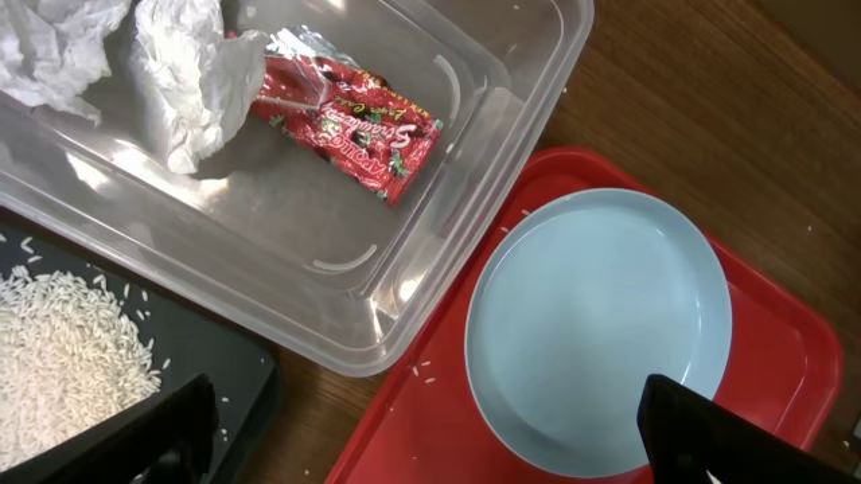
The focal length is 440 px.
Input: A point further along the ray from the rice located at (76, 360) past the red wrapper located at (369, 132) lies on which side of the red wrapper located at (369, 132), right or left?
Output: right
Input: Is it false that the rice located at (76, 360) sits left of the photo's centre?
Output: no
